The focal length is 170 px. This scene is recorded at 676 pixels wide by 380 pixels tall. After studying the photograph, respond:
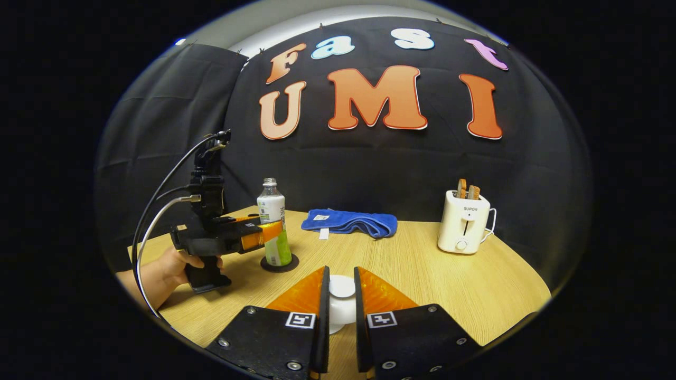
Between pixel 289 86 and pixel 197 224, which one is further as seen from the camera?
pixel 289 86

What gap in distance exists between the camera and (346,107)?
56.3 centimetres

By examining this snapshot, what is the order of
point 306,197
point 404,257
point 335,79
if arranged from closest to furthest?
point 404,257
point 335,79
point 306,197

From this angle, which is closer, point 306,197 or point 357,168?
point 357,168

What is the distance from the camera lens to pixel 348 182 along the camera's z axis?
697 mm

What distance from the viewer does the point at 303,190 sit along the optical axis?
0.786 metres

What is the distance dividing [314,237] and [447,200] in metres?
0.436

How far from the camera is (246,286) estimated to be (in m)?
0.294

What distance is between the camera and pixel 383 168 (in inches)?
24.44

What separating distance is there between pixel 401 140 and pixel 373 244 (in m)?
0.420

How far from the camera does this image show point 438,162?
531 millimetres

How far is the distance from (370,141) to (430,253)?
478mm

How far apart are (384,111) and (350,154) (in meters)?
0.230

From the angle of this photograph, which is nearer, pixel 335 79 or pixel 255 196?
pixel 335 79

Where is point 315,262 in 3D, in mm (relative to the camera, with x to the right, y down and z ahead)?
(-50, 158, 417)

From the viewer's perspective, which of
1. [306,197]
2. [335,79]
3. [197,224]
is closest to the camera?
[197,224]

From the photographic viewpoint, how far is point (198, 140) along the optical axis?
738 millimetres

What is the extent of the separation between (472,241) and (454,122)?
0.453 metres

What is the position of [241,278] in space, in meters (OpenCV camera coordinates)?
(-0.214, 0.185, 0.320)

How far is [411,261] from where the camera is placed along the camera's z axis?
0.395m

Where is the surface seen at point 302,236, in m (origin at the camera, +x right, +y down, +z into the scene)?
(-0.110, 0.115, 0.575)

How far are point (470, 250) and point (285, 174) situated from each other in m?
0.813

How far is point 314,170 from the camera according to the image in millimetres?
727
